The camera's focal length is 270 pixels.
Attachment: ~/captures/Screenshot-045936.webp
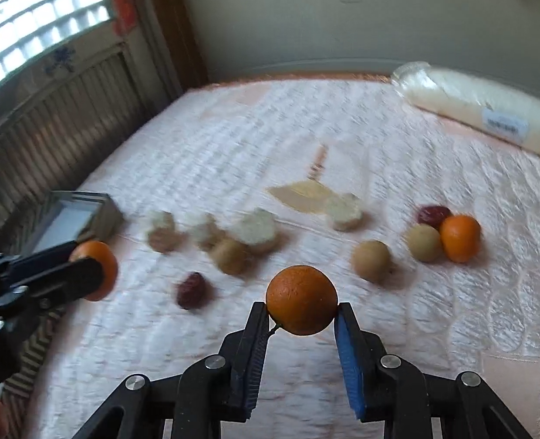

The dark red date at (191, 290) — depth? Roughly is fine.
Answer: Approx. 176 mm
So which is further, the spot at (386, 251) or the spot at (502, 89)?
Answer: The spot at (502, 89)
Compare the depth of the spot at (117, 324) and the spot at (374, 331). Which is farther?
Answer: The spot at (117, 324)
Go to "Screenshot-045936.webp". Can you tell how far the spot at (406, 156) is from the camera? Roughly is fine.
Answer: Approx. 244 mm
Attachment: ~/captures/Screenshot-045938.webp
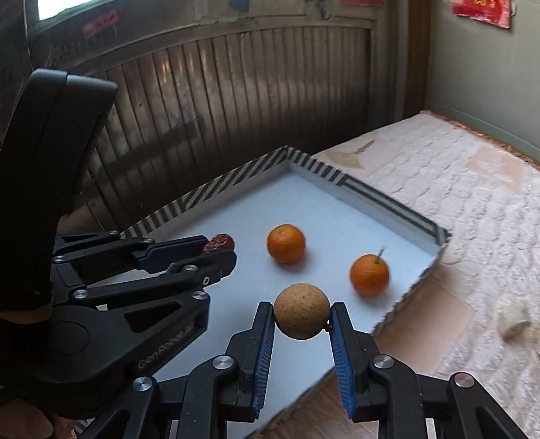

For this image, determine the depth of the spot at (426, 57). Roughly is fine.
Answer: Approx. 556 mm
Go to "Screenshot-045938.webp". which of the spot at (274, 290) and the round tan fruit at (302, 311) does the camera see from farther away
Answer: The spot at (274, 290)
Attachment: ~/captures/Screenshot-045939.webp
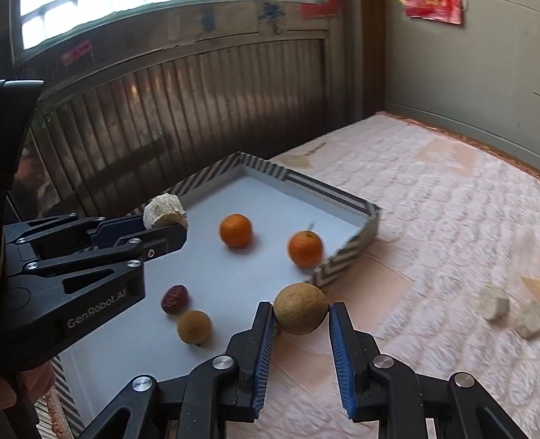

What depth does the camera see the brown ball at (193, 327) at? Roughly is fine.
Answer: Approx. 185 mm
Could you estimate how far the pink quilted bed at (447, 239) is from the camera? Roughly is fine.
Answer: Approx. 244 mm
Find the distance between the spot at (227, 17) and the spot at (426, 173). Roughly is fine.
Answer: Approx. 423 mm
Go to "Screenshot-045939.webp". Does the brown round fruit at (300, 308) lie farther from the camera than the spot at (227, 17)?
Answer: No
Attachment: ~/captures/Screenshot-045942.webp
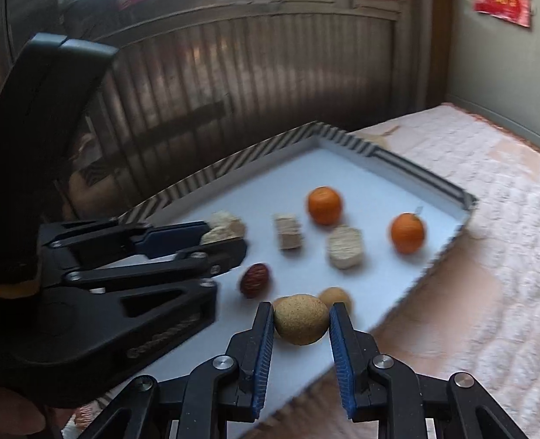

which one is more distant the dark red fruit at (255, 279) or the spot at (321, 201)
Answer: The spot at (321, 201)
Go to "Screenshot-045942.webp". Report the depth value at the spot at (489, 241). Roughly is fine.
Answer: Approx. 194 mm
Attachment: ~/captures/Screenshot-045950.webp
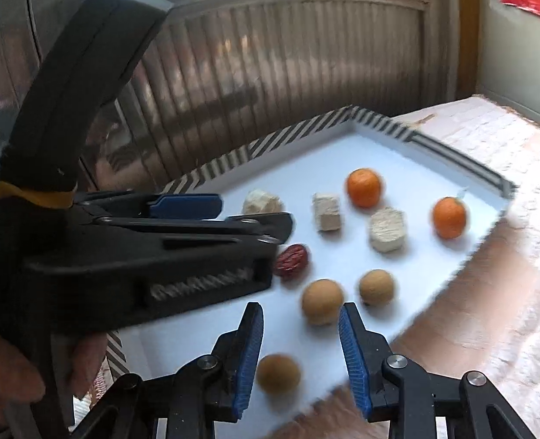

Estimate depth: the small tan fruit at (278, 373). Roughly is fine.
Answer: Approx. 113 mm
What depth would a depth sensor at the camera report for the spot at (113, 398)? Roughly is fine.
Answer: Approx. 56 mm
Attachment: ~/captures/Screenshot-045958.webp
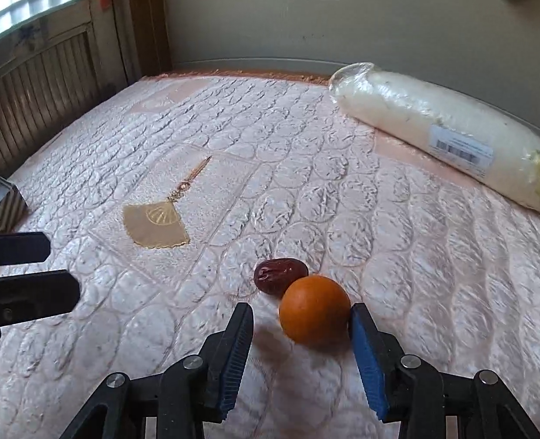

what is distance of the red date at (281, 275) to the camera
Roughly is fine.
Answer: Approx. 128 mm
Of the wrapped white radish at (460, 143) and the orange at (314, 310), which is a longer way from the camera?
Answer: The wrapped white radish
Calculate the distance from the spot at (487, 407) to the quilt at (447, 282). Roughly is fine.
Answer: Approx. 104 mm
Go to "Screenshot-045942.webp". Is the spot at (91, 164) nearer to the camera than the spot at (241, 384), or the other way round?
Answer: The spot at (241, 384)
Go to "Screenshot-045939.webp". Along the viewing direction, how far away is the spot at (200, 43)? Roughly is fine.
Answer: Approx. 367 mm
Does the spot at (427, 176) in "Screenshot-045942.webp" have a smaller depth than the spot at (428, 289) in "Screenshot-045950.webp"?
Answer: No
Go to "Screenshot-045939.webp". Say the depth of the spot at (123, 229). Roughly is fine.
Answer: Approx. 167 mm
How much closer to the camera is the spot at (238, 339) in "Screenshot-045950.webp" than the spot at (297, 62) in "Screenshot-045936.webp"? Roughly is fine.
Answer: 548 mm
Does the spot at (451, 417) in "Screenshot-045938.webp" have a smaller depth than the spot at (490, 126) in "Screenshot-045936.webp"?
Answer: Yes
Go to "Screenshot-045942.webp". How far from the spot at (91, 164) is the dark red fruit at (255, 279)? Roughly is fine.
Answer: Approx. 287 mm
